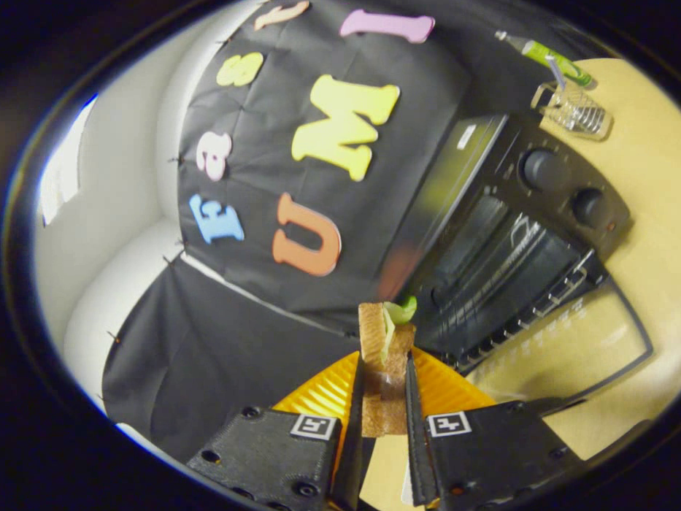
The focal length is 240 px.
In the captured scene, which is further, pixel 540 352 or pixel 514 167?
pixel 540 352

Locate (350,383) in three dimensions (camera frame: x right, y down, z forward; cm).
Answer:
(0.2, 7.0, 10.0)

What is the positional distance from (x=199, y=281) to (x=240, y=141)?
2.877ft

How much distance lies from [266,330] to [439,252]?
40.87 inches

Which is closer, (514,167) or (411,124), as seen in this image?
(514,167)

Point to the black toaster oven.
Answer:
[496,233]

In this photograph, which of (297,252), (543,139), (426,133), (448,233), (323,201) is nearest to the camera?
(543,139)

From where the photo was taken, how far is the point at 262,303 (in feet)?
3.767

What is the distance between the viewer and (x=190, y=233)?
1278mm

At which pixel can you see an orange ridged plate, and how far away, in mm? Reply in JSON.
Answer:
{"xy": [320, 394], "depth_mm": 91}

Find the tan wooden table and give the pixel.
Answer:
(671,233)

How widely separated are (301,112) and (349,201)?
16.10 inches

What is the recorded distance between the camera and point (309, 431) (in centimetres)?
5.7

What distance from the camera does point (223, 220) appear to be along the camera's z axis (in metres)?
1.076

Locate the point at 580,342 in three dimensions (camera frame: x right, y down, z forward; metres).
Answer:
(0.237, 0.102, 0.132)

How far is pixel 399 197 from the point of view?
26.26 inches

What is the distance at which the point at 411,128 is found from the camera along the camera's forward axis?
0.545 meters

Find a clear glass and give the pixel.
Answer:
(573, 109)

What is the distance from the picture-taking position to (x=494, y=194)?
145 mm

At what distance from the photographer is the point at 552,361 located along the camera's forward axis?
159mm

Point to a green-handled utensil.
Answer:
[543, 52]

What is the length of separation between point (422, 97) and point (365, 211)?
439 mm
